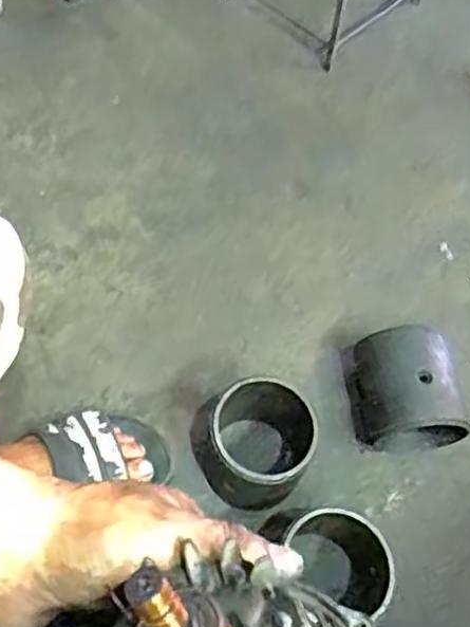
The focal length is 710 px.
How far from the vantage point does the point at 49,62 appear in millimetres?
1100

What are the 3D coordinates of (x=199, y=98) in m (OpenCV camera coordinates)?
(-0.058, -0.342, 1.102)

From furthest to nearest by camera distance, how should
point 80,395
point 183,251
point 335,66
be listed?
point 335,66, point 183,251, point 80,395

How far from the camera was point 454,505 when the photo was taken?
33.94 inches

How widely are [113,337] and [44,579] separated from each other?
0.622 m

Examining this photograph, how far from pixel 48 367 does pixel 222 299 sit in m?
0.239

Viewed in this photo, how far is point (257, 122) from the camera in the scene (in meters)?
1.088

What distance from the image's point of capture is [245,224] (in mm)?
997

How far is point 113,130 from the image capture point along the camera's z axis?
1.058m

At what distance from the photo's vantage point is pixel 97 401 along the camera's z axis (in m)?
0.868

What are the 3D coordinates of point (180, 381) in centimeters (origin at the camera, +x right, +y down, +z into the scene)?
(-7.0, 8.1, 89.2)

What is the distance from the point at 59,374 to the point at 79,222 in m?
0.228

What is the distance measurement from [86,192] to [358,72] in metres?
0.500

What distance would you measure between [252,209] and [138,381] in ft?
0.982

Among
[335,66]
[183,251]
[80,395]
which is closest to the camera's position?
[80,395]

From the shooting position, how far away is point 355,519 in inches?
28.66

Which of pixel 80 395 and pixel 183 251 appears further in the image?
pixel 183 251

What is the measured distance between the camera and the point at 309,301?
3.156 ft

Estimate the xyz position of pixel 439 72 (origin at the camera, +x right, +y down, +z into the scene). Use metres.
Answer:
(0.342, -0.406, 1.181)

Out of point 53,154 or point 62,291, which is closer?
point 62,291

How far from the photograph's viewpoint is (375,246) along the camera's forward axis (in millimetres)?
1021

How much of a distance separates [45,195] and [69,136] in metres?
0.107
